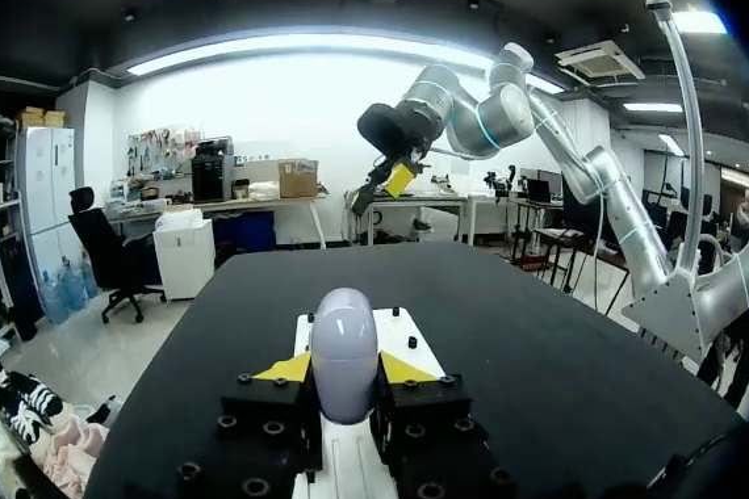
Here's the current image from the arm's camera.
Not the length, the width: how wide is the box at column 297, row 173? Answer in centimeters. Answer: 35 centimetres.
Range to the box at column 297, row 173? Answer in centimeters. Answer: 242 centimetres.
